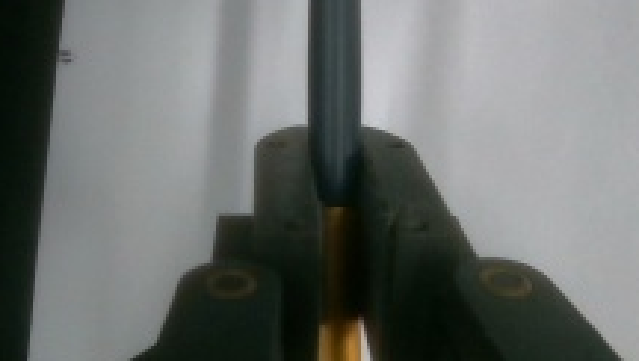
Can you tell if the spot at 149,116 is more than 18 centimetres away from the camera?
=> no
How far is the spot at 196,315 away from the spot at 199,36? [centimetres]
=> 9.6
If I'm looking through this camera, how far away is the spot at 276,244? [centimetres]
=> 7.3
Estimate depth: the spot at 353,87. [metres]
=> 0.087
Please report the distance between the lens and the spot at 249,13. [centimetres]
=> 14.6
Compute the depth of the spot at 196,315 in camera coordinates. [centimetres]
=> 6.3
